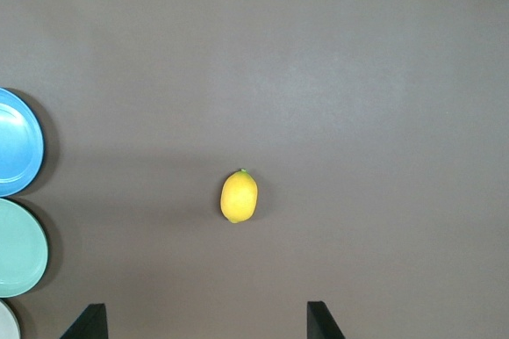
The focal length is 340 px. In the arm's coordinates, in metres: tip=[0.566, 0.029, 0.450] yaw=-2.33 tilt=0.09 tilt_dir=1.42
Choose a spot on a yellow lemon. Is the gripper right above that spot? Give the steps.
Yellow lemon: pixel (239, 198)
Where the gripper would land: (238, 178)
Error right in the picture ~ 0.001 m
Error up in the picture ~ -0.030 m
Picture right, in the arm's axes = (cos(yaw), sin(yaw)) = (cos(-2.33), sin(-2.33)) = (-0.688, -0.725)
Picture up, in the arm's axes = (-sin(yaw), cos(yaw)) = (0.725, -0.688)
Move = error right * picture right + error up * picture up = 0.001 * (-0.688, -0.725) + (-0.030) * (0.725, -0.688) = (-0.022, 0.020) m
New position = tip + move = (0.566, 0.029) + (-0.022, 0.020) = (0.544, 0.049) m
Distance to move = sqrt((-0.022)**2 + 0.020**2) = 0.030 m
Lined up (within 0.02 m)? 0.030 >= 0.02, so no
